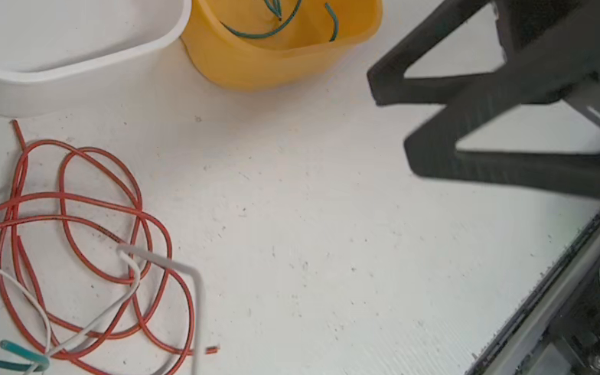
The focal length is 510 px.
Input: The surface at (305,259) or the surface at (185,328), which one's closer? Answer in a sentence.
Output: For the surface at (185,328) versus the surface at (305,259), closer to the camera is the surface at (185,328).
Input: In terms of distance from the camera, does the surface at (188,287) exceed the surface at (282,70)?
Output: nope
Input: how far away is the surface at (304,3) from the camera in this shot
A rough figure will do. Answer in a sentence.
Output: In this image, the depth of the surface at (304,3) is roughly 47 centimeters.
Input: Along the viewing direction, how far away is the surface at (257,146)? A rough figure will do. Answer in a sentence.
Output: The camera is separated from the surface at (257,146) by 40 centimeters.
